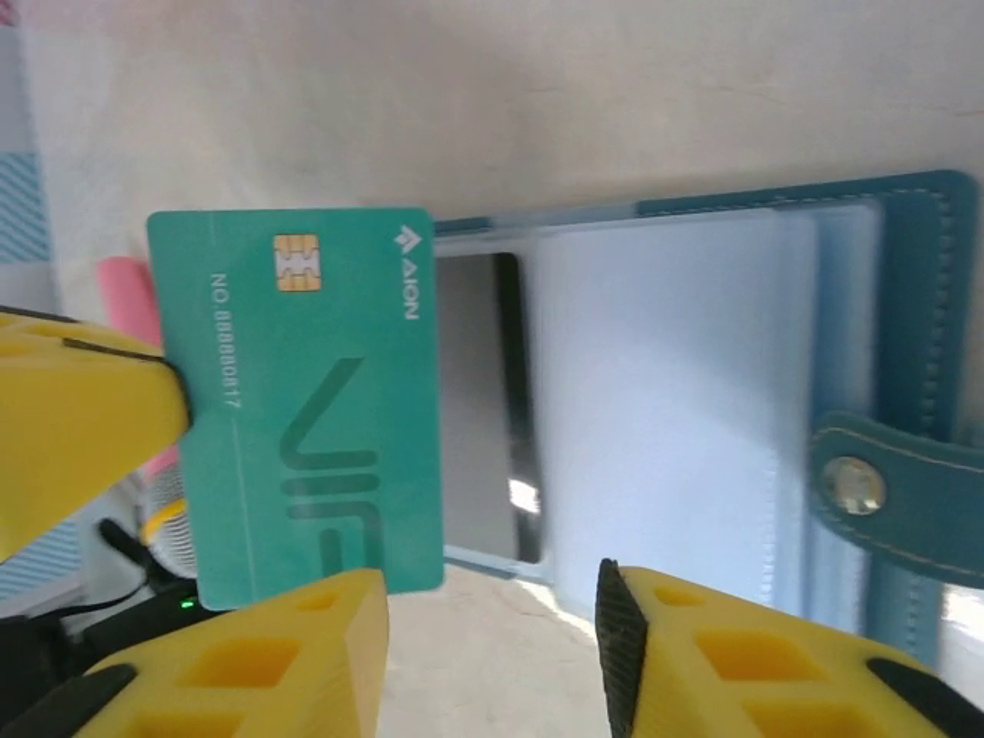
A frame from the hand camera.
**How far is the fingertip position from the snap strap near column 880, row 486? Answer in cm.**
6.2

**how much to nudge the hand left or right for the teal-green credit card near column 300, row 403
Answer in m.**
0.039 to the left

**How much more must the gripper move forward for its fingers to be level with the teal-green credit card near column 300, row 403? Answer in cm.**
4.0

